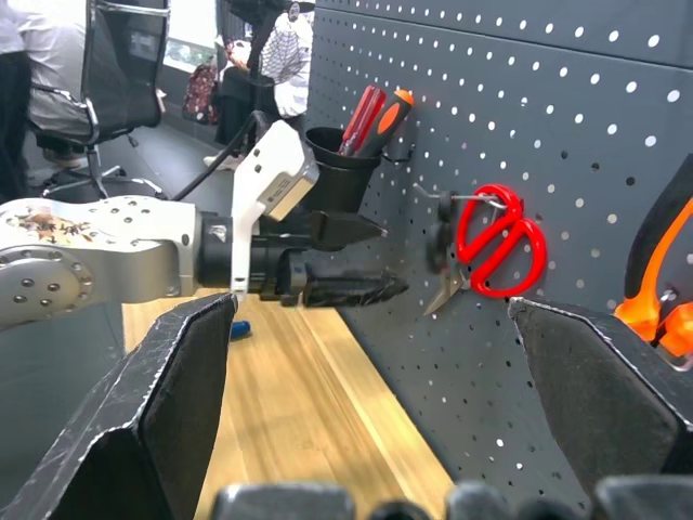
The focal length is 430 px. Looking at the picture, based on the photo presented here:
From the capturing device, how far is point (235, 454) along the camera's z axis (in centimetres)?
41.7

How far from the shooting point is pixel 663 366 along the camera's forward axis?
70 millimetres

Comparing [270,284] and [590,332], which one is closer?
[590,332]

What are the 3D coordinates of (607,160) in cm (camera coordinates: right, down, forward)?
(16.3, -6.1, 26.0)

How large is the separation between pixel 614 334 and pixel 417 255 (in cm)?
37.1

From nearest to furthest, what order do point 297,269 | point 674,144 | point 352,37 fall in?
point 674,144, point 297,269, point 352,37

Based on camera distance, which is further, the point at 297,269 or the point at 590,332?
the point at 297,269

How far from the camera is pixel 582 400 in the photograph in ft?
0.255

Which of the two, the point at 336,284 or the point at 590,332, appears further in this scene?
the point at 336,284

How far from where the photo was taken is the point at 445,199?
38.4 cm

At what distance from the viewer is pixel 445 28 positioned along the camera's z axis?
1.225ft

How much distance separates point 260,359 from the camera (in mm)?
534

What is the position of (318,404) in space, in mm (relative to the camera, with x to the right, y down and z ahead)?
(-27, 165, 486)

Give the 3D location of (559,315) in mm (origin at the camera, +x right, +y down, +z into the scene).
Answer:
(45, 11, 88)

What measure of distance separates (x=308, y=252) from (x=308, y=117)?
0.421 meters

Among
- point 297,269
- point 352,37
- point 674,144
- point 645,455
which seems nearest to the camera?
point 645,455

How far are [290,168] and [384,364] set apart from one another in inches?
13.63

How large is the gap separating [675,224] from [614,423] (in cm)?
18.9

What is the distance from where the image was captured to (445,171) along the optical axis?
15.45 inches

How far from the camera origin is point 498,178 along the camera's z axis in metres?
0.338

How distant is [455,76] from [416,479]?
382 millimetres

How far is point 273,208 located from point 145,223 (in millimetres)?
81

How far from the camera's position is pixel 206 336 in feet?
0.273
